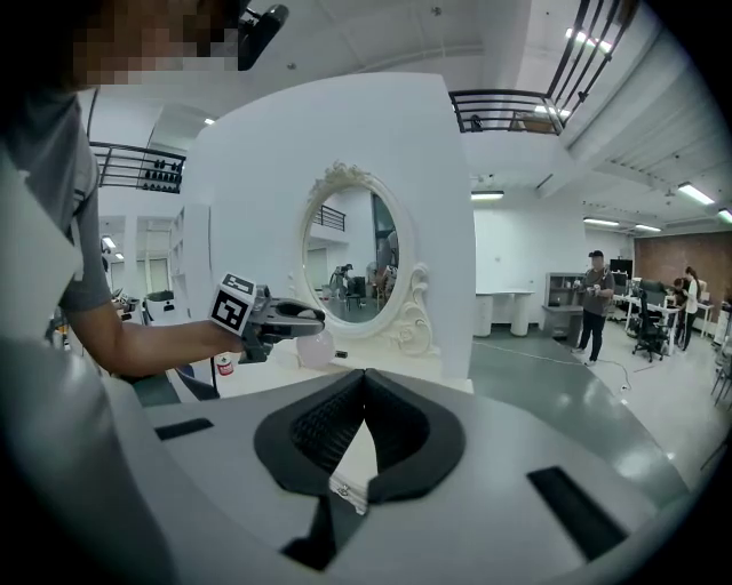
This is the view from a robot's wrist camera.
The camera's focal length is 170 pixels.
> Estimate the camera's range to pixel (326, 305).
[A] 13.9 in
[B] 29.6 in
B
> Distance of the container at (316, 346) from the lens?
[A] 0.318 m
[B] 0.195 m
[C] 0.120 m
A
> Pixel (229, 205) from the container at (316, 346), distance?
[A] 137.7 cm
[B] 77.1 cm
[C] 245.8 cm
A
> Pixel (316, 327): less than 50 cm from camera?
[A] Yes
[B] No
A
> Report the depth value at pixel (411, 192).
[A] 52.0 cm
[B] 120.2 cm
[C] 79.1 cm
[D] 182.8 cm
A
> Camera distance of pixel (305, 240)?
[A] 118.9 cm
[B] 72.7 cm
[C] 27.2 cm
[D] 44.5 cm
B
